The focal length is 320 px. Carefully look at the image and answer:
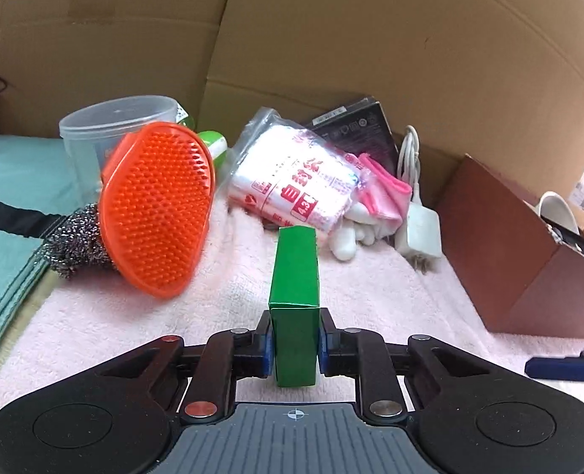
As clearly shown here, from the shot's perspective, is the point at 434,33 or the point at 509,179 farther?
the point at 509,179

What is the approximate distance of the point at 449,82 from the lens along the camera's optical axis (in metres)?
0.292

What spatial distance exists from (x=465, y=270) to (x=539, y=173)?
0.756 ft

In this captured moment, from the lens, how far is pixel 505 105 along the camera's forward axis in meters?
0.300

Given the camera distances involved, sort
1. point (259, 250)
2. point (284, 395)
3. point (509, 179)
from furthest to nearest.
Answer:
point (509, 179) > point (259, 250) > point (284, 395)

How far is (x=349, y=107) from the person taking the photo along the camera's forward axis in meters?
0.290

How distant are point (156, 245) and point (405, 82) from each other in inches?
11.58

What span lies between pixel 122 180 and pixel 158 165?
3.0 cm

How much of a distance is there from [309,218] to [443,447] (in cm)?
20.9

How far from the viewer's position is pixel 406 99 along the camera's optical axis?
0.307 m

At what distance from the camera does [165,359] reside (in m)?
0.079

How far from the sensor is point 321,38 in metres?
0.272

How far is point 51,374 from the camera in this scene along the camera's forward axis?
0.108m

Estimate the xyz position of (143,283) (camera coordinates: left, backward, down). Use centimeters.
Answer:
(7.7, -14.9, 2.4)

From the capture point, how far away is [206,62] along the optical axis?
11.26 inches

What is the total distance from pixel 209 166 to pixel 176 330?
11.6cm

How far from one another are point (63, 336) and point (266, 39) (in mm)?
305

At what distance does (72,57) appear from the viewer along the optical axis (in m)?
0.259

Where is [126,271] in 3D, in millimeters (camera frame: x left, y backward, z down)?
(82, -139, 17)

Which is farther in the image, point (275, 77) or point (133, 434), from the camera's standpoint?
point (275, 77)

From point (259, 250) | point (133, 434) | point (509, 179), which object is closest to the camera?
point (133, 434)

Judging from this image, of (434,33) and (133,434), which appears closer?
(133,434)

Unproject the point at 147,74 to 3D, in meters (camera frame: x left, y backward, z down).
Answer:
(0.158, -0.286, -0.179)
